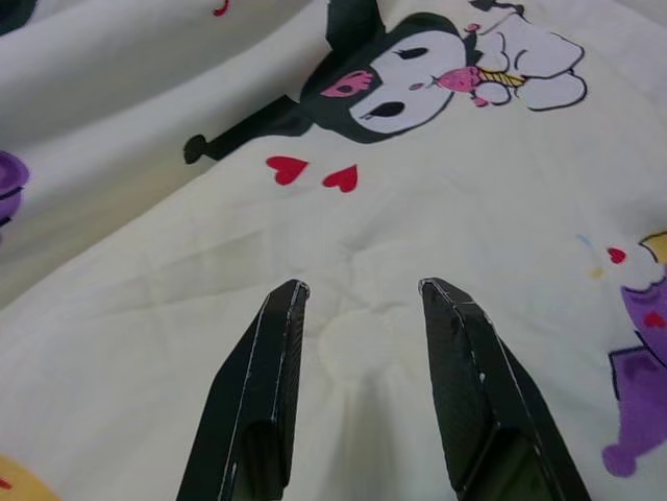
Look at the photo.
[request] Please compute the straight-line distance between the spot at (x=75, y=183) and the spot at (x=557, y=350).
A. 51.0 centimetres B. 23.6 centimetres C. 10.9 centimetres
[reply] B
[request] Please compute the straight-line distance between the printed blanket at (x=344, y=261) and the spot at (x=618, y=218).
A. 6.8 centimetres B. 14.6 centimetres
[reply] B
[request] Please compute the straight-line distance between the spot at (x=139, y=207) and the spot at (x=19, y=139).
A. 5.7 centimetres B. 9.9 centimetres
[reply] A
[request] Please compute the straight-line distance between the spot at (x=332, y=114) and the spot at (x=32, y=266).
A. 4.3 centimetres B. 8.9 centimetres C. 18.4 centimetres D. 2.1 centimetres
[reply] C
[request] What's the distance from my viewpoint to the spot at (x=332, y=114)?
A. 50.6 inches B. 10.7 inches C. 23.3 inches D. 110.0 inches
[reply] B
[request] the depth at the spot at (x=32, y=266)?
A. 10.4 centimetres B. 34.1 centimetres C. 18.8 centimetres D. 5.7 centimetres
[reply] C
